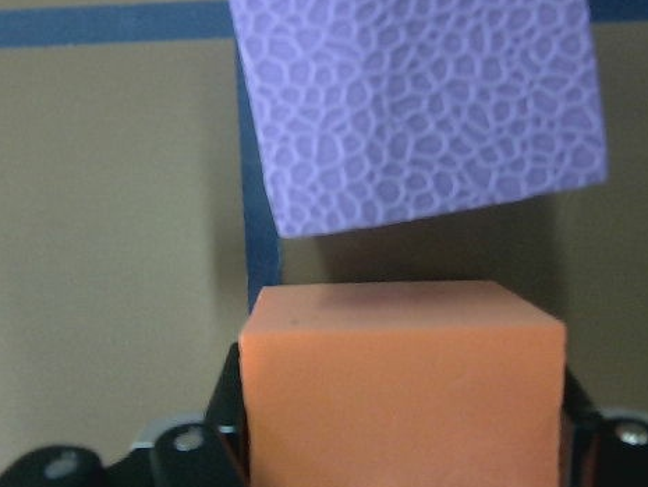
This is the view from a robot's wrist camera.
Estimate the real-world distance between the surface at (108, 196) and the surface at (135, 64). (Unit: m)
Estimated: 0.037 m.

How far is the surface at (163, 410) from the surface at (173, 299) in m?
Looks like 0.067 m.

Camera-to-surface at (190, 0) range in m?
Roughly 0.171 m from the viewpoint.

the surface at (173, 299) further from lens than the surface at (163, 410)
Yes.

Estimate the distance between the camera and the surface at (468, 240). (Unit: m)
About 0.178 m from the camera.

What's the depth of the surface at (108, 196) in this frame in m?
Somewhere near 0.183 m.

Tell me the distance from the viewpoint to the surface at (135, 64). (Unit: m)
0.175 m.

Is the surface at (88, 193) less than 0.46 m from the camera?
Yes.

